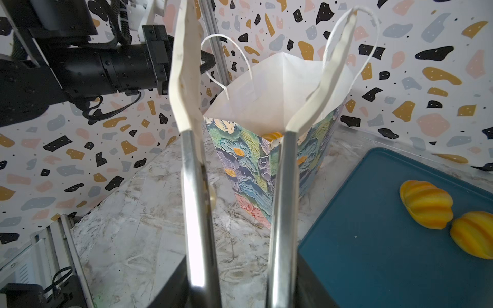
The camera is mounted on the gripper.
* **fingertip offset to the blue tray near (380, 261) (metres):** 0.255 right, 0.220 down, 0.133 forward
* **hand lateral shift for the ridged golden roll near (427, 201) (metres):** 0.347 right
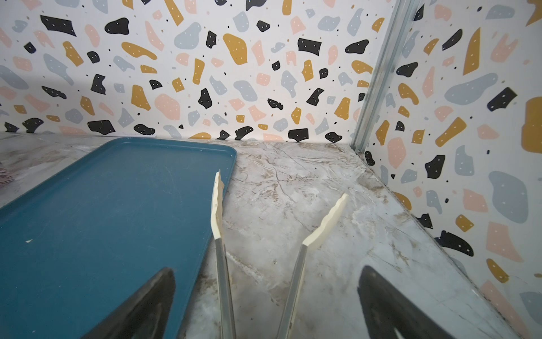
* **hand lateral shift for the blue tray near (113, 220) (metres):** 0.193 left
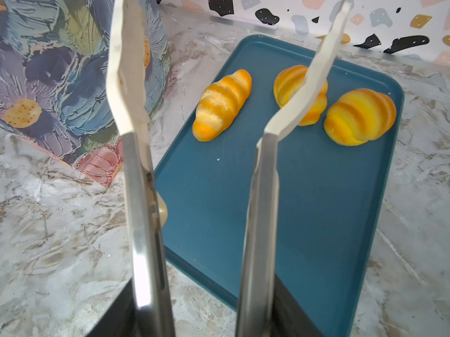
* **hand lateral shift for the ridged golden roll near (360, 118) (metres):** 0.198 right
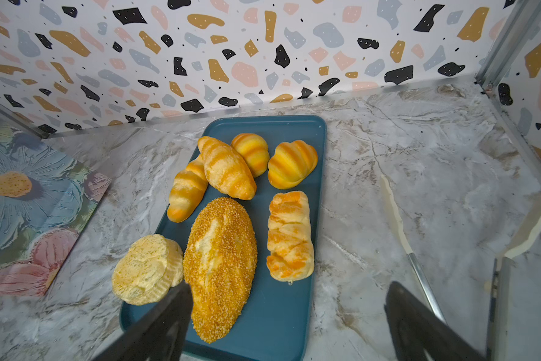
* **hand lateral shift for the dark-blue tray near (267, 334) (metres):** 0.023 left
